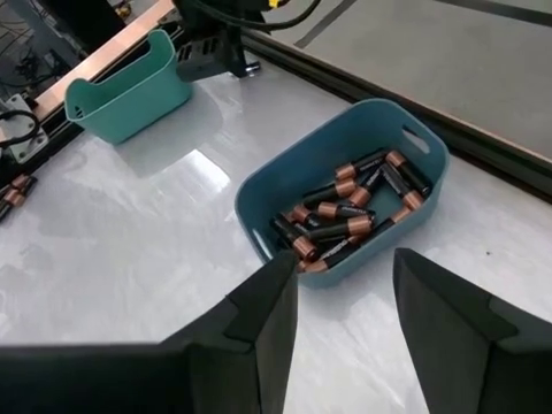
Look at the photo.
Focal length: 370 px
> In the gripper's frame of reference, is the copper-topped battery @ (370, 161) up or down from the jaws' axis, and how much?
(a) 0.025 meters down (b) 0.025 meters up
a
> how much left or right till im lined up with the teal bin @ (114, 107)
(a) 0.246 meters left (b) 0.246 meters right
a
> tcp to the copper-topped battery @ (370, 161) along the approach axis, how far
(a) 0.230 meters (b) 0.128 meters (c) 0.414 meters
a
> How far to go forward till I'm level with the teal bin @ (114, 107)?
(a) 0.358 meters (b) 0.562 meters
a
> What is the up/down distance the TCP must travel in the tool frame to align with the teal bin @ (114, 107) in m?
0.010 meters up.
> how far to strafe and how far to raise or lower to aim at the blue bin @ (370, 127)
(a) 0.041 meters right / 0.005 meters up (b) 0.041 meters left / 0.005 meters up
a
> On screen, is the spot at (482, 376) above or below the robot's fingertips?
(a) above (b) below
b
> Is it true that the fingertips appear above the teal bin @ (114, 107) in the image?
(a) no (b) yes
a
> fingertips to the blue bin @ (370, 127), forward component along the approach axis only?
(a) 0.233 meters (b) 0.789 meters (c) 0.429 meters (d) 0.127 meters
a
